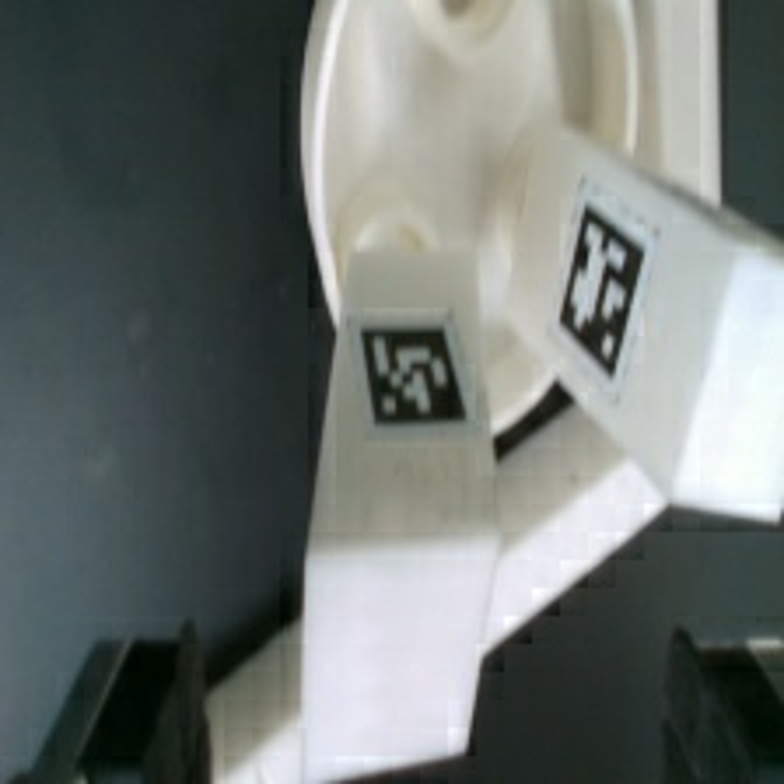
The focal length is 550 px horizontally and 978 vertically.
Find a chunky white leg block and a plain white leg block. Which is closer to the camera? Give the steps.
Chunky white leg block: at (404, 544), depth: about 9.8 cm
Plain white leg block: at (568, 498), depth: about 20.6 cm
Comparison: 9.8 < 20.6
Closer to the camera: chunky white leg block
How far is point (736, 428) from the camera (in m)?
0.130
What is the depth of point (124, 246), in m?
0.177
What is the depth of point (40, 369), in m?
0.180
